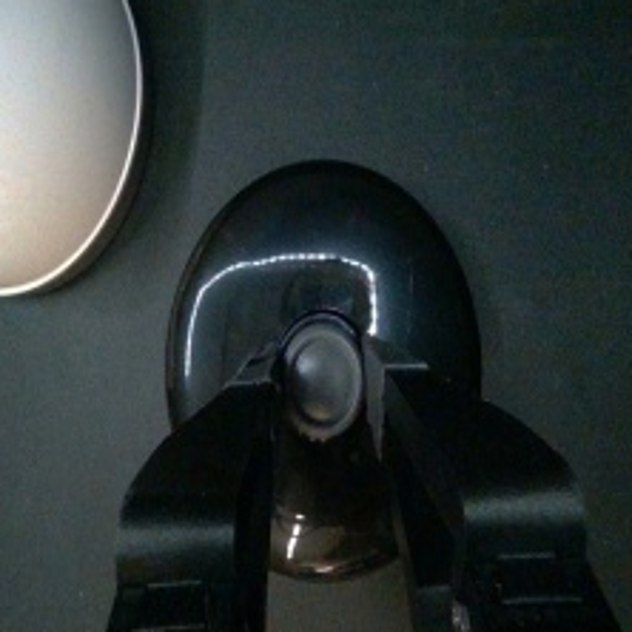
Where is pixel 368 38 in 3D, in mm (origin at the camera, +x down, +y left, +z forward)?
(-91, -23, 194)

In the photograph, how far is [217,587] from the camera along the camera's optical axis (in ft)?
0.23

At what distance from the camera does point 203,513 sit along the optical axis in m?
0.07

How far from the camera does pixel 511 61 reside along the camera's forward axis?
187 millimetres

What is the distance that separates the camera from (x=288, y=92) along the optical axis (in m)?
0.20

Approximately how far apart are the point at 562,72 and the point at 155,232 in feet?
0.60

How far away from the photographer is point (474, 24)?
0.620 ft

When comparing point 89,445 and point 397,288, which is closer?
point 397,288

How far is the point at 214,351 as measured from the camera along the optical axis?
0.16 metres

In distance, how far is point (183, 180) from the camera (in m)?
0.20

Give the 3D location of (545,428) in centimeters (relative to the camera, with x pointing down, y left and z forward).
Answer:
(3.4, -9.1, 18.1)

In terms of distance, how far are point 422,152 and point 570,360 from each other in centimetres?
8.6

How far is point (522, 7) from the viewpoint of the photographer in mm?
187

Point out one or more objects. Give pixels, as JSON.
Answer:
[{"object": "black pot lid", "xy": [320, 269]}]

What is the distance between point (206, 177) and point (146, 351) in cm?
6.6

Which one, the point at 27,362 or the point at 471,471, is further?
the point at 27,362
